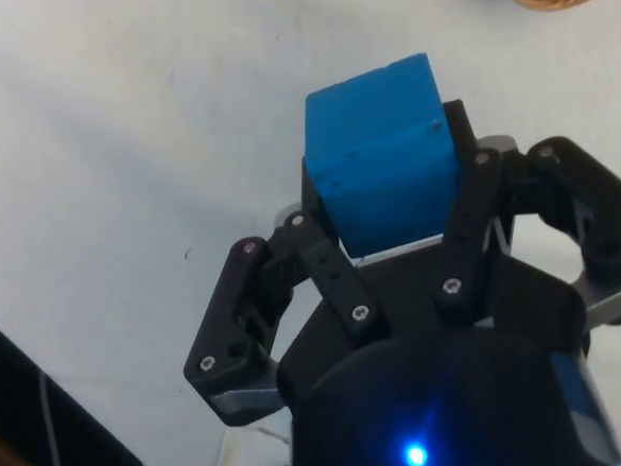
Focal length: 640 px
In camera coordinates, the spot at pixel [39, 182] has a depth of 529 mm.
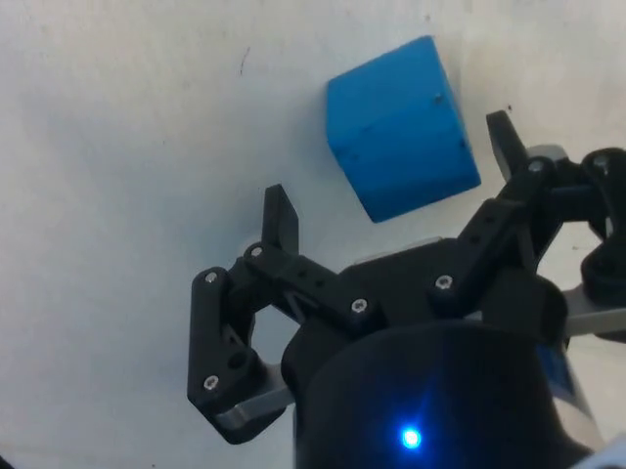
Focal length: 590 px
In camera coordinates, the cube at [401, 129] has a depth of 230 mm.
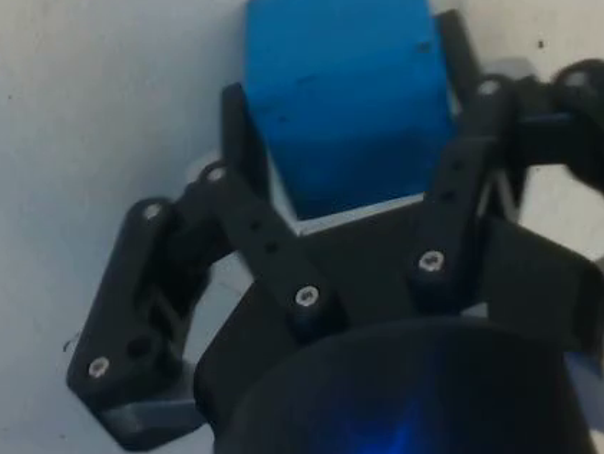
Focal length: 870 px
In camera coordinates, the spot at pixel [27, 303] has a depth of 344 mm.
